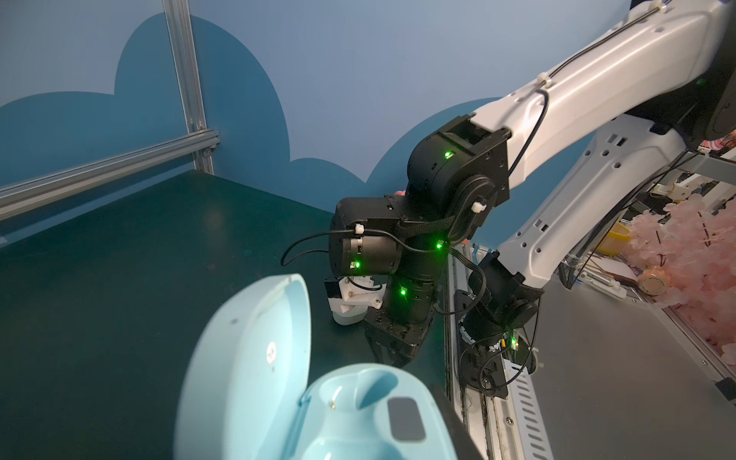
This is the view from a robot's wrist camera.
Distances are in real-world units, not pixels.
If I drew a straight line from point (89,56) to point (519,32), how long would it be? 0.724 m.
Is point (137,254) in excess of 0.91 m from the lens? Nope.
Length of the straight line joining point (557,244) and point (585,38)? 0.365 m.
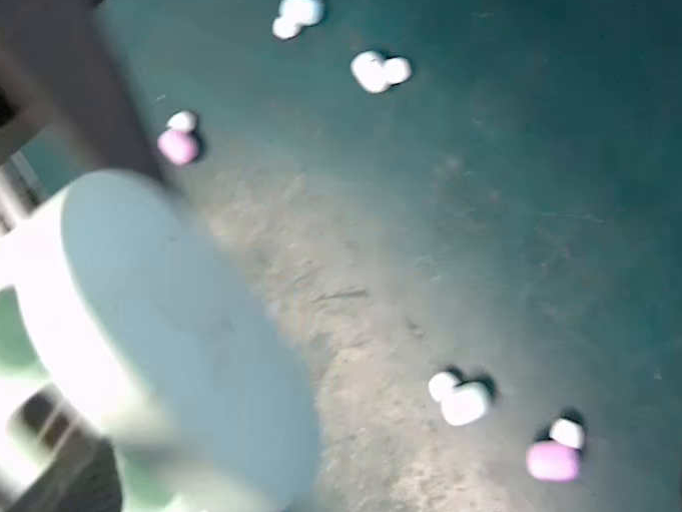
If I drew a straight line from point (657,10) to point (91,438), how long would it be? 0.300 m.
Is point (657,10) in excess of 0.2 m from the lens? Yep.
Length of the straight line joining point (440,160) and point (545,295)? 0.078 m.
